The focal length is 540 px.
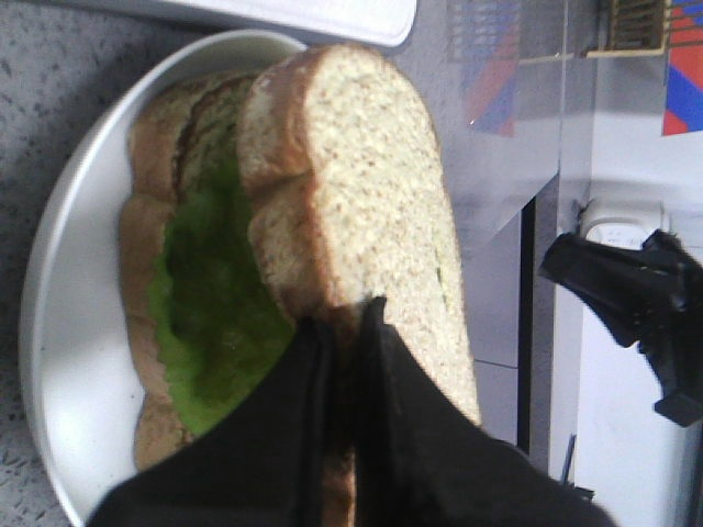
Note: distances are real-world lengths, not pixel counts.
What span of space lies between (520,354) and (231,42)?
3.250ft

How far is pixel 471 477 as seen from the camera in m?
0.065

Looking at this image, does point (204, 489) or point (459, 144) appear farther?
point (459, 144)

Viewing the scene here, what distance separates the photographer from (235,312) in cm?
14.9

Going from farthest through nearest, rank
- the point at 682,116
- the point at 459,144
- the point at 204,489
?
the point at 682,116 → the point at 459,144 → the point at 204,489

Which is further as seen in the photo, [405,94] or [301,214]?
[405,94]

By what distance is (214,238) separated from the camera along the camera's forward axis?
0.492 ft

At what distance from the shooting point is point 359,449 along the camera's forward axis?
104 millimetres

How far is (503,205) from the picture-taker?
58.4 cm

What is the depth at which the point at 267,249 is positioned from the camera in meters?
0.123

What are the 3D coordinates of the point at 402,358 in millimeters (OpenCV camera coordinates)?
(9, 22, 100)

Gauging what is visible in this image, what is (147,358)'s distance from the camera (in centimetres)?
15.4

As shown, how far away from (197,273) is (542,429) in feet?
3.517

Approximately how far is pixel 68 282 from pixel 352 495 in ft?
0.293

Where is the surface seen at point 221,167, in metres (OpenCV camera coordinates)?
(-0.037, -0.020, 0.152)

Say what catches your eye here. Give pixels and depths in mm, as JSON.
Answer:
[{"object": "held bread", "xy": [363, 187], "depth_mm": 133}, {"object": "lettuce", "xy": [210, 298], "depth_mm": 149}, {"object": "plate", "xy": [66, 276], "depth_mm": 139}]

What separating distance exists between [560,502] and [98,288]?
0.129 m

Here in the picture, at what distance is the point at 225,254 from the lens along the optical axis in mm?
150
